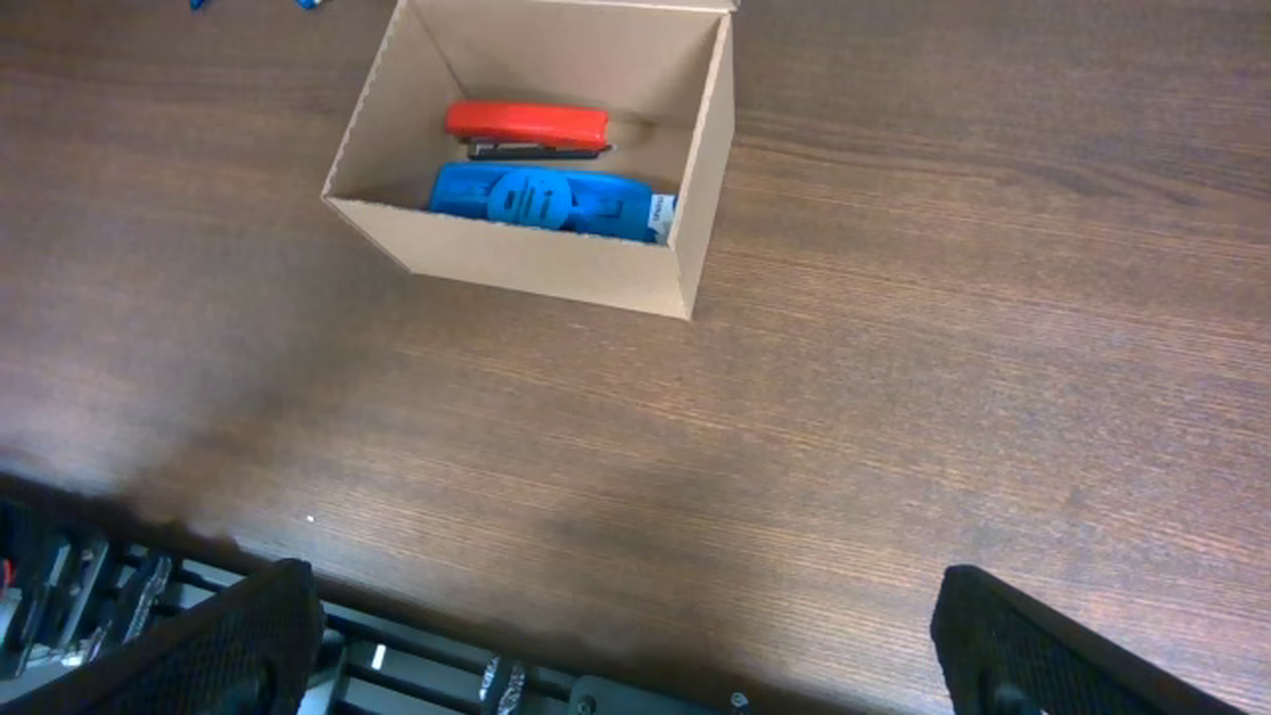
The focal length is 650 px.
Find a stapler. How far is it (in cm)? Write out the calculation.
Position in the image: (513, 132)
Edges: (447, 131), (604, 131)
Apparent size = 604 - 447 = 157 px
Real size: about 10.1 cm
Depth = focal length * real size / apparent size = 650 * 10.1 / 157 = 41.8 cm
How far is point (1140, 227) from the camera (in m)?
0.363
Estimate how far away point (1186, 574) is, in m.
0.315
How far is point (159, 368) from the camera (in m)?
0.447
